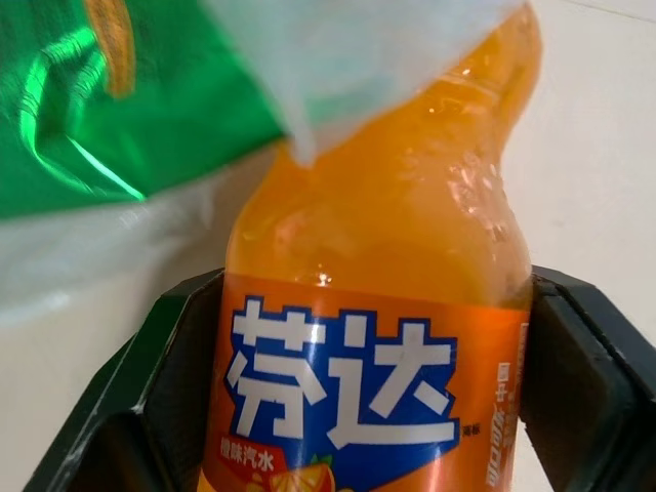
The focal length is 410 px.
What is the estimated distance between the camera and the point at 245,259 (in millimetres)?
72

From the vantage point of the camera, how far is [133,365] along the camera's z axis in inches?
2.51

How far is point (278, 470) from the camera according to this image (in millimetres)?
62

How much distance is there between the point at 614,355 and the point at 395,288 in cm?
3.5

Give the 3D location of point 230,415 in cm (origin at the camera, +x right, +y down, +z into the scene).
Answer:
(-1.6, 2.8, 6.7)

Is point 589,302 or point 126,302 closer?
point 589,302

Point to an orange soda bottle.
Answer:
(379, 256)

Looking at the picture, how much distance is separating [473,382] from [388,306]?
19mm

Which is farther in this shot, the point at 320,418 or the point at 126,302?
the point at 126,302

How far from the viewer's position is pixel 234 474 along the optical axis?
65mm

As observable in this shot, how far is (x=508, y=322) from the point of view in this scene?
0.224ft

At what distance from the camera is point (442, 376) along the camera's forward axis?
0.06 meters

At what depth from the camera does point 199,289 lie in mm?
76

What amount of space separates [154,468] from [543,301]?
0.07 metres

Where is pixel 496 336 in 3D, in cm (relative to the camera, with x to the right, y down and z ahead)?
(2.9, 1.5, 6.7)

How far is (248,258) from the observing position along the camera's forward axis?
0.07m

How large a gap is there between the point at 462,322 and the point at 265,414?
3.5 cm

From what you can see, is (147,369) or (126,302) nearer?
(147,369)
